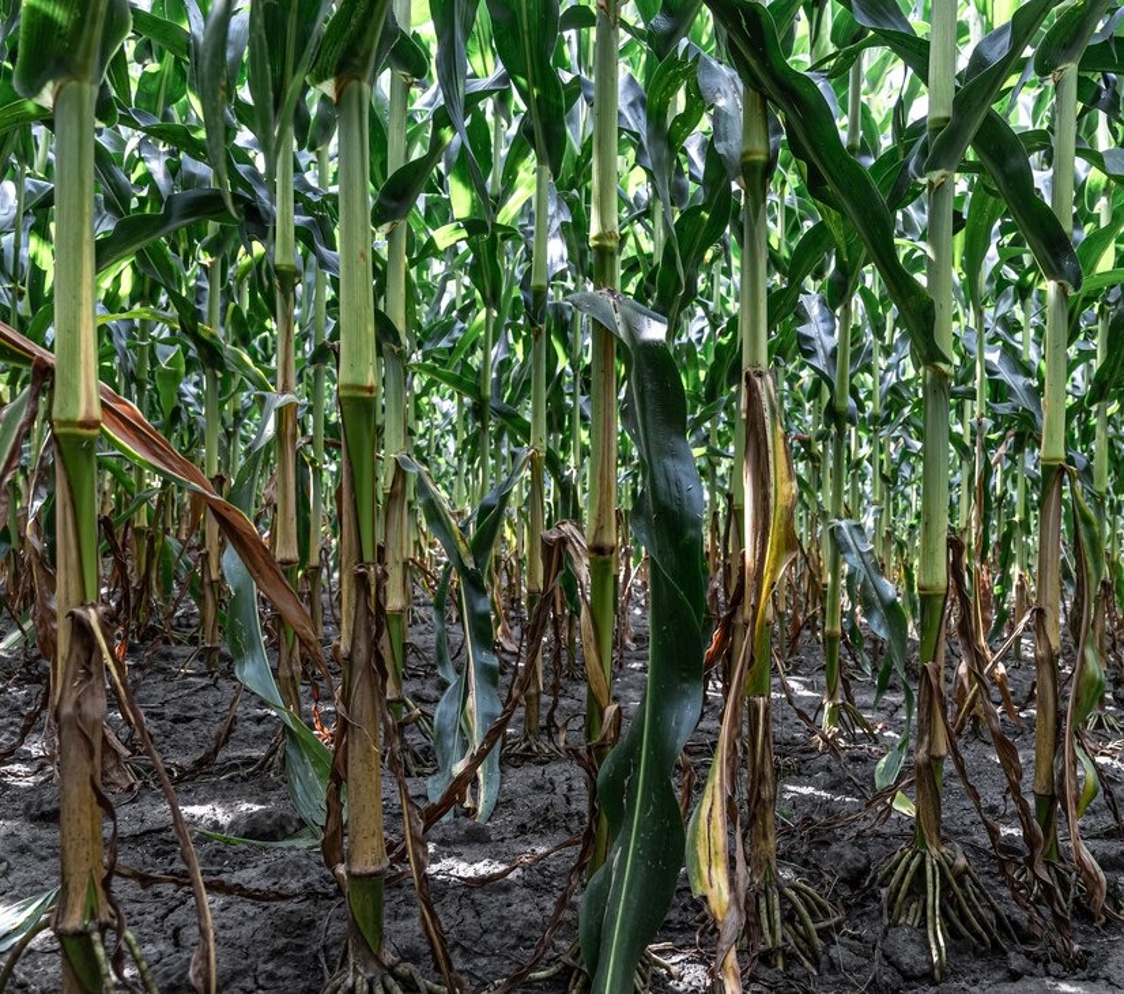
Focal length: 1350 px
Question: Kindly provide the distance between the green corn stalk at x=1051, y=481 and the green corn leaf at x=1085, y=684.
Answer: Best guess: 7.5 inches.

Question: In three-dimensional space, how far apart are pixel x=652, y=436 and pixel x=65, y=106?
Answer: Close to 17.3 inches.

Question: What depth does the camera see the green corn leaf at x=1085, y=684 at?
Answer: Estimated at 49.3 inches.

